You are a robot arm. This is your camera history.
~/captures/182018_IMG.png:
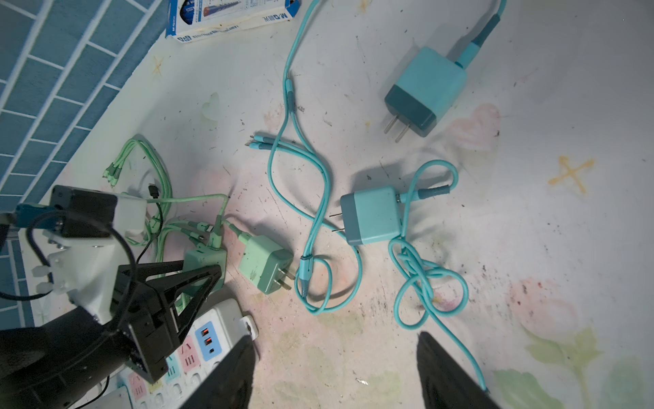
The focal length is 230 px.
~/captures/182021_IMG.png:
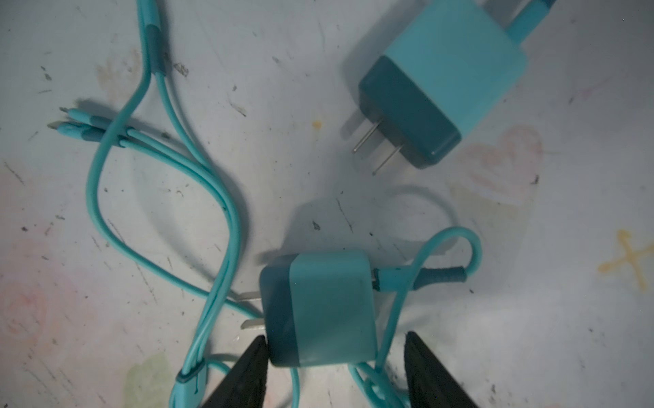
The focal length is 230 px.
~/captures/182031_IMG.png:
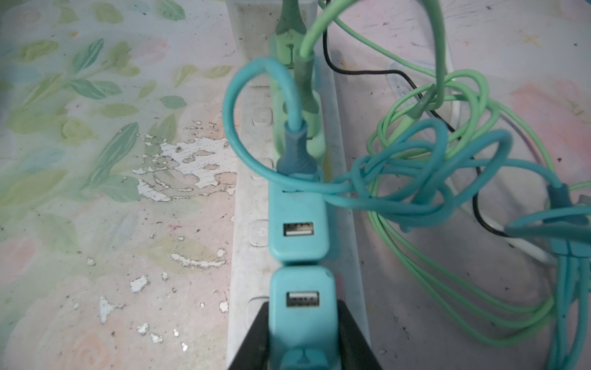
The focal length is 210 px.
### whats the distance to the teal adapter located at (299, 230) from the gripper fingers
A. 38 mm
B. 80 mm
A.

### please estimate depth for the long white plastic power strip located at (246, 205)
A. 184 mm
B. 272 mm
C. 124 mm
C.

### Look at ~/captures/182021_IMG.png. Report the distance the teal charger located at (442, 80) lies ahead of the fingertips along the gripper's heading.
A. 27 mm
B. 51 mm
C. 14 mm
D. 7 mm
A.

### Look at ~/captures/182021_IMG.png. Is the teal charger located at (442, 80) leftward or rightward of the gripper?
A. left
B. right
B.

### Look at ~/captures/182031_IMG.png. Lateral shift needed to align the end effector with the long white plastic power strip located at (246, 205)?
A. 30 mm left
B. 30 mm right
A.

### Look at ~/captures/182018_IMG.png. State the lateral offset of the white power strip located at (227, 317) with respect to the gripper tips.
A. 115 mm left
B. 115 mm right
A.

